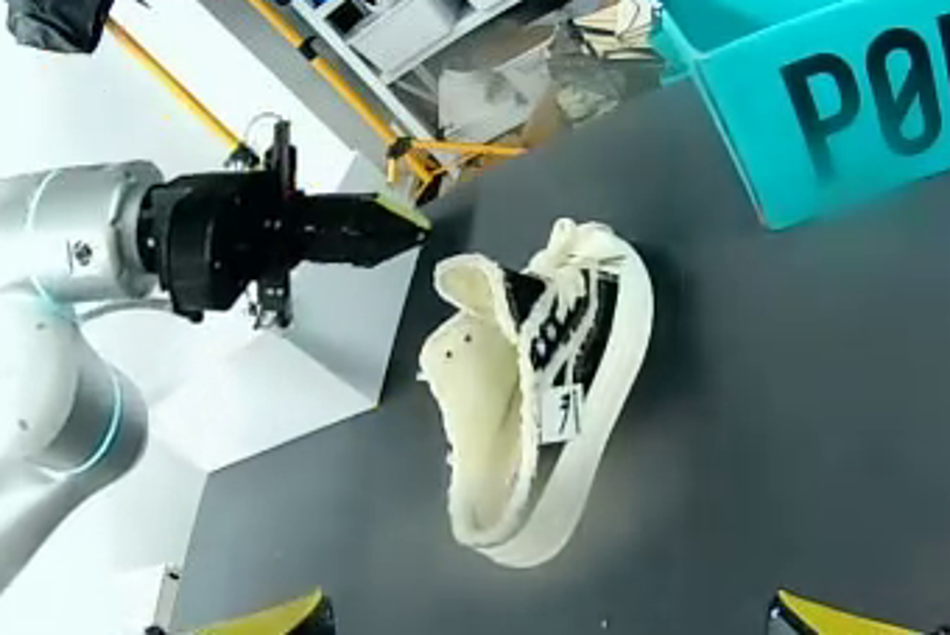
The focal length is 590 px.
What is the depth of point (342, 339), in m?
0.549
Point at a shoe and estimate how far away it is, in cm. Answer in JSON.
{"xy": [537, 381], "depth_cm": 34.0}
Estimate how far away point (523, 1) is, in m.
2.110
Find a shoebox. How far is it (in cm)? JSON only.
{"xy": [931, 54], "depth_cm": 27.2}
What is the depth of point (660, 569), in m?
0.326
